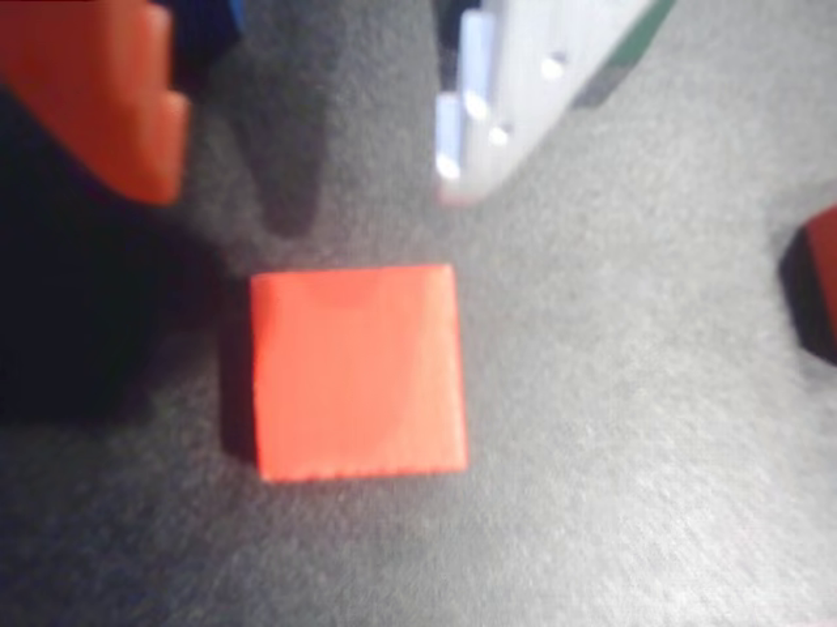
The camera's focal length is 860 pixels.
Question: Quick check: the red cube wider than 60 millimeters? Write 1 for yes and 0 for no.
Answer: 0

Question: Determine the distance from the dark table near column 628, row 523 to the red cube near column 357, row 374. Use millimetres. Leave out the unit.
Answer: 63

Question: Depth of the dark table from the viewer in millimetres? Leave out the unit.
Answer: 158

